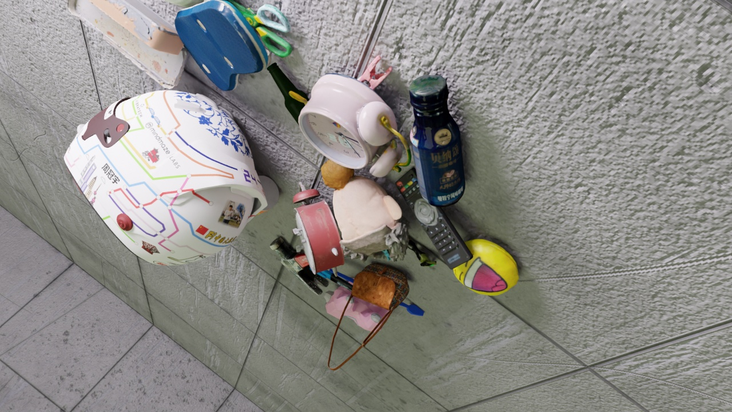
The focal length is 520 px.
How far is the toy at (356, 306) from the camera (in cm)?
101.0
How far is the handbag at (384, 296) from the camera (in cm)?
85.9
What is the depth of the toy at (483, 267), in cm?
71.7
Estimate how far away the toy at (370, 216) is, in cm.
74.7
